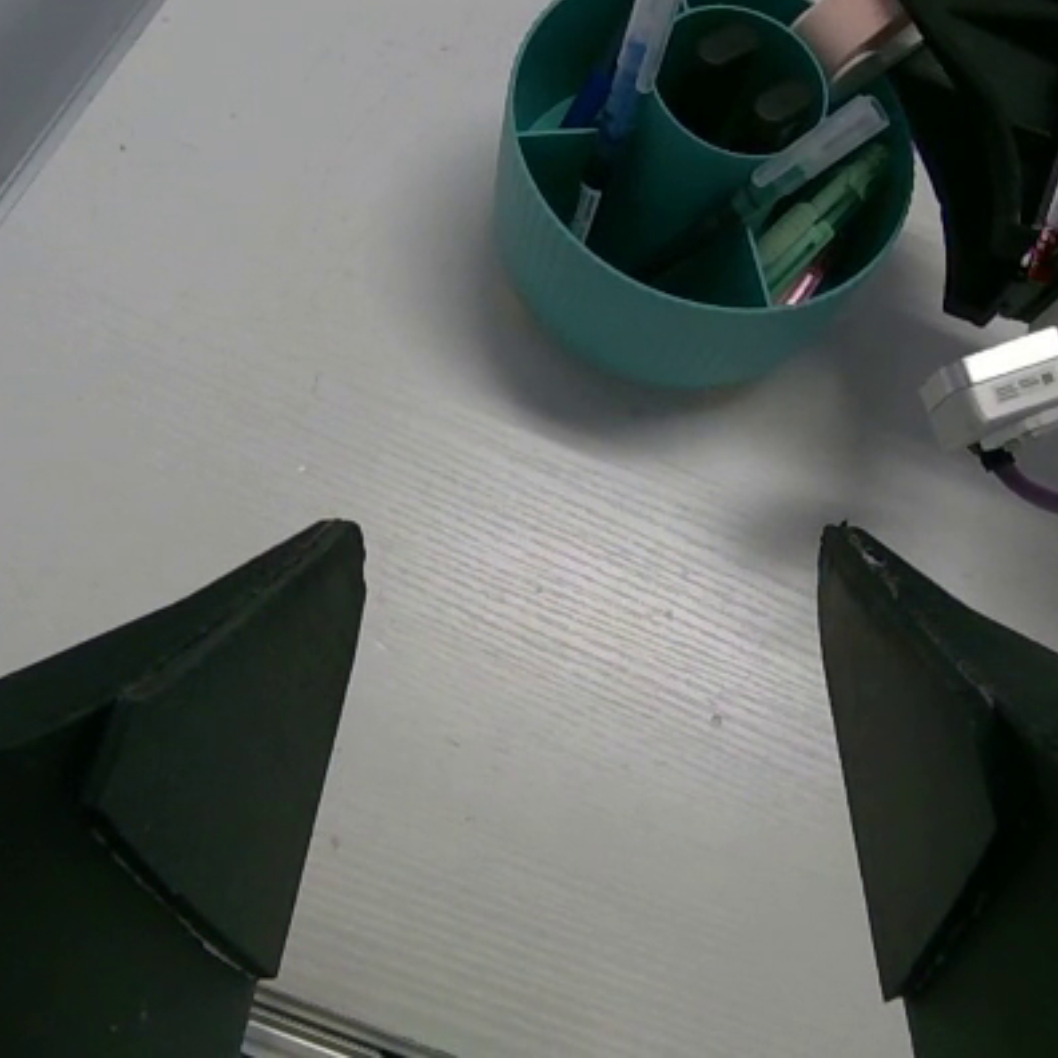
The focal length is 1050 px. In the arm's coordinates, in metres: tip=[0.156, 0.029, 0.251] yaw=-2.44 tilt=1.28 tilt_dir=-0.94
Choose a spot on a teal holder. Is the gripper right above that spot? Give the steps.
Teal holder: pixel (701, 329)
Going straight down, the gripper lands at: (448, 728)
Error right in the picture ≈ 0.071 m
Error up in the picture ≈ 0.126 m
Picture right, in the arm's axes = (cos(yaw), sin(yaw)) = (cos(-2.44), sin(-2.44)) = (-0.764, -0.645)
Picture up, in the arm's axes = (-sin(yaw), cos(yaw)) = (0.645, -0.764)
Move = error right × picture right + error up × picture up = 0.071 × (-0.764, -0.645) + 0.126 × (0.645, -0.764) = (0.027, -0.142) m
New position = tip + move = (0.156, 0.029) + (0.027, -0.142) = (0.183, -0.113) m
Distance to move = √(0.027² + (-0.142)²) = 0.145 m
Lined up (within 0.02 m)? 0.145 ≥ 0.02, so no
